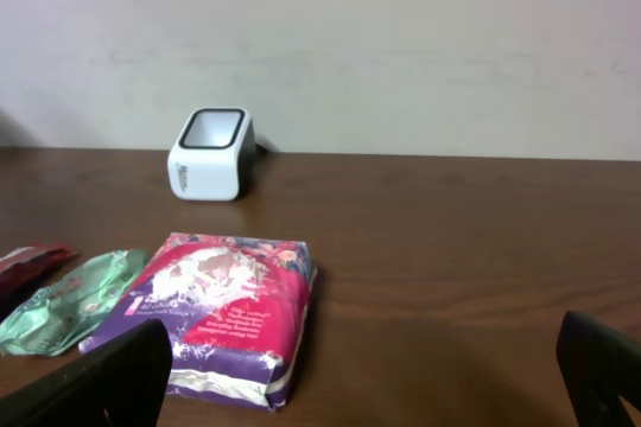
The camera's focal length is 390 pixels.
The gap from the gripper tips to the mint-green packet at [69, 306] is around 30 centimetres.
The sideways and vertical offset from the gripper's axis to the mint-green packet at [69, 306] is 22 centimetres to the left and 12 centimetres down.
